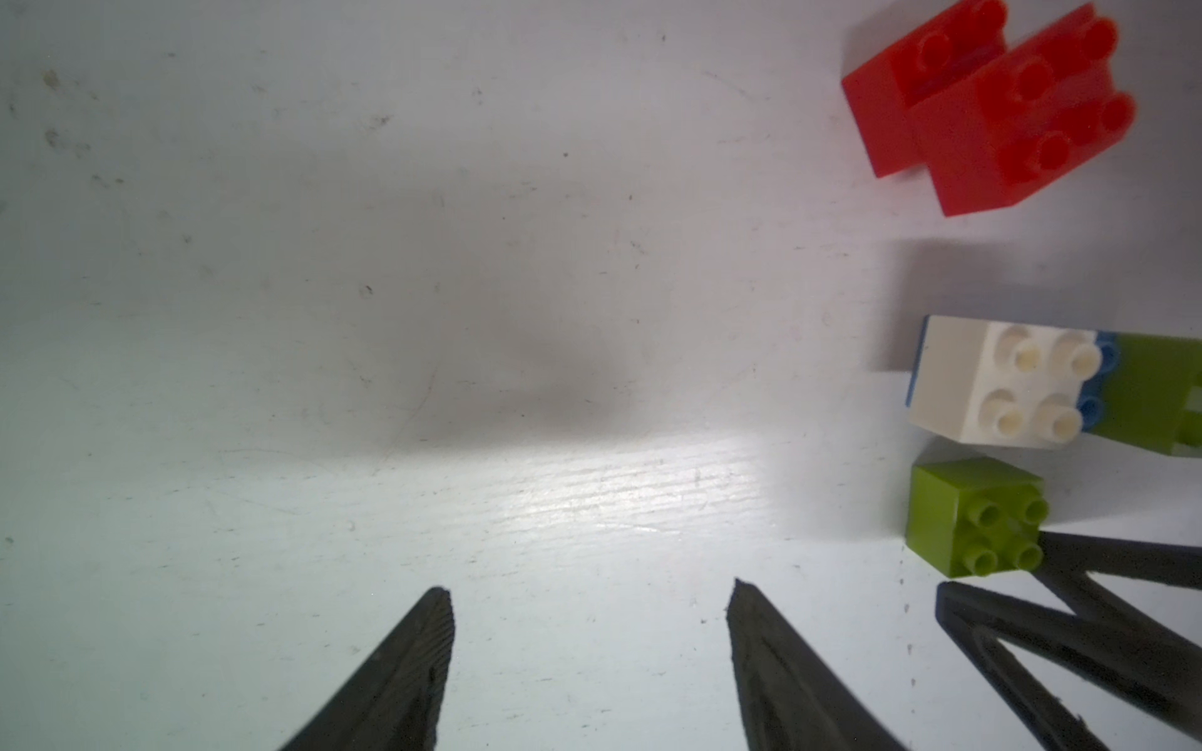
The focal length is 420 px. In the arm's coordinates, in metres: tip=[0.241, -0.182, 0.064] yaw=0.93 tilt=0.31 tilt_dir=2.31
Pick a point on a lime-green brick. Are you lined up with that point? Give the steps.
Lime-green brick: at (978, 507)
Going straight down, the gripper lands at: (586, 494)
Error right in the picture ≈ 0.128 m
Error up in the picture ≈ 0.001 m
Picture right, in the arm's axes = (cos(yaw), sin(yaw)) = (cos(0.93), sin(0.93)) = (0.598, 0.802)
Picture up, in the arm's axes = (-sin(yaw), cos(yaw)) = (-0.802, 0.598)
Move = error right × picture right + error up × picture up = 0.128 × (0.598, 0.802) + 0.001 × (-0.802, 0.598) = (0.076, 0.103) m
Goal = tip + move = (0.241, -0.182) + (0.076, 0.103) = (0.317, -0.079) m
Length of the move = √(0.076² + 0.103²) = 0.128 m
Lined up (within 0.02 m)? 0.128 ≥ 0.02, so no
